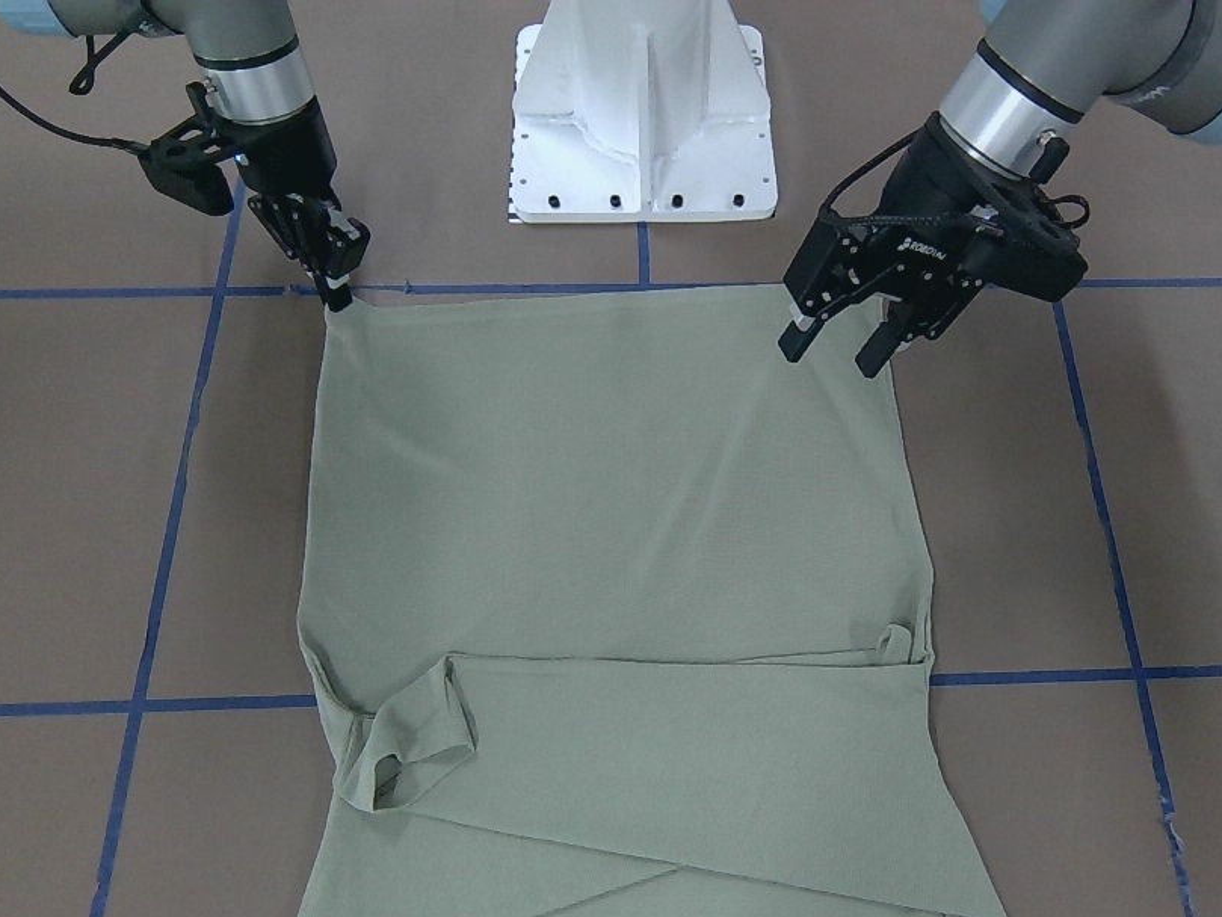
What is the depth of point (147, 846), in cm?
76.7
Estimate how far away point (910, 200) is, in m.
0.64
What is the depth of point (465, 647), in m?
0.84
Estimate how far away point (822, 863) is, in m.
0.78
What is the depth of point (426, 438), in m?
0.92
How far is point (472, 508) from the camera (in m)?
0.89
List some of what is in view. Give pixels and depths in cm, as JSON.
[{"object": "olive green long-sleeve shirt", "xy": [617, 645], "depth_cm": 84.3}]
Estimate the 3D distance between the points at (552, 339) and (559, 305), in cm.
3.6
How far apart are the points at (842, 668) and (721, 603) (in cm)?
11.2
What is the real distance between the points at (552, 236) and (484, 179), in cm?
10.5
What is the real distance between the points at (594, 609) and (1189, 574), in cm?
51.0
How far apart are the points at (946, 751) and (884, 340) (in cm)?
32.3
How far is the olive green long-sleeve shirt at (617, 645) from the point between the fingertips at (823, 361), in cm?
28.2
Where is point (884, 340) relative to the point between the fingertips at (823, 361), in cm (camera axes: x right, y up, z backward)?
4.2, 1.4, 0.3
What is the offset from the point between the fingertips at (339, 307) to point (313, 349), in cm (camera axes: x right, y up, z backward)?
-2.7, -3.6, -1.1
